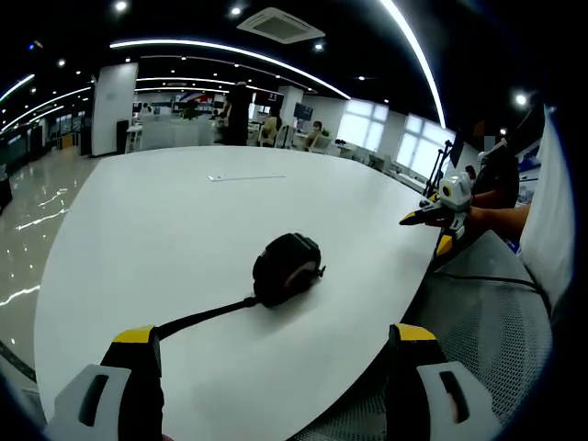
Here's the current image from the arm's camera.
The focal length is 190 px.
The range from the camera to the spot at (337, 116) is 5.942 metres.
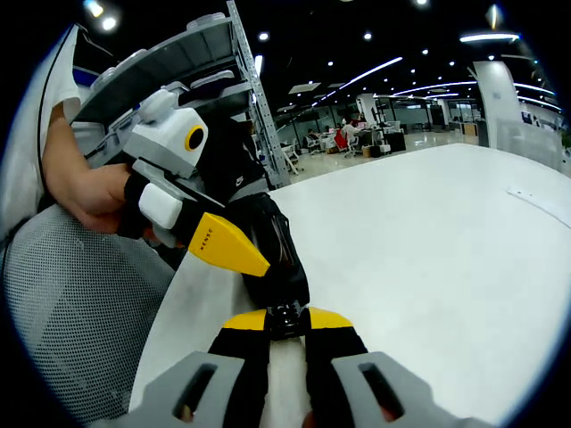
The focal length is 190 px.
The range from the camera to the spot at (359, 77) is 4.057 metres.
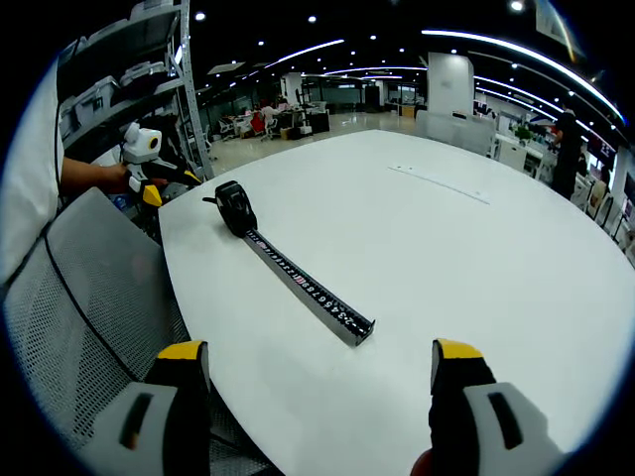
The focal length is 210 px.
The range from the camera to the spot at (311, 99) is 5.125 metres.
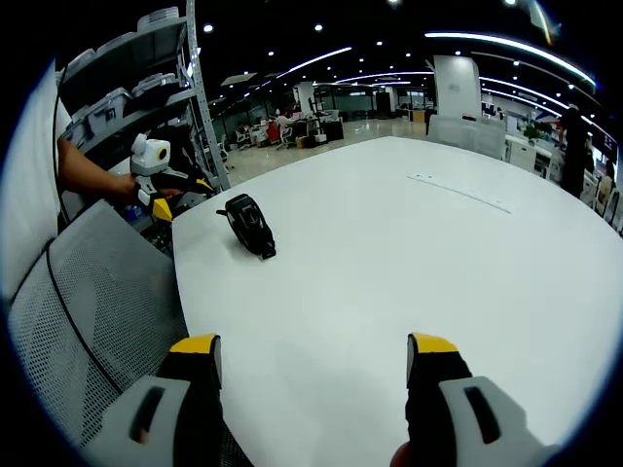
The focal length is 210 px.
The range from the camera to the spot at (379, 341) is 0.180 metres.
